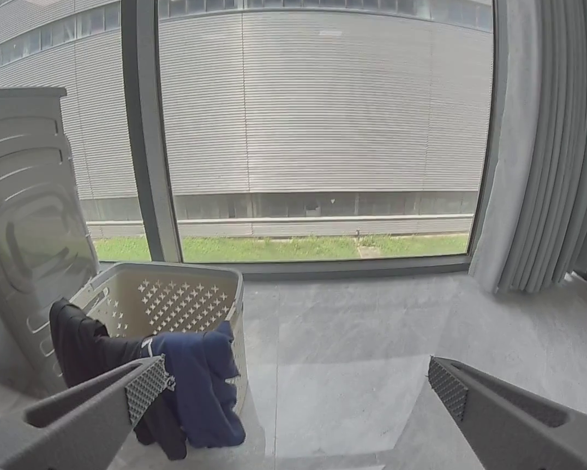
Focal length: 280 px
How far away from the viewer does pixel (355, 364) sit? 826 mm
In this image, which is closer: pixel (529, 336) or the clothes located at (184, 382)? the clothes located at (184, 382)
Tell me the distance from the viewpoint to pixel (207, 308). 721 mm
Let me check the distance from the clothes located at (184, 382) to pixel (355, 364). 561 mm
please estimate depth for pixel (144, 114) 896 mm
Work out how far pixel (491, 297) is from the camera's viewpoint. 1079 mm
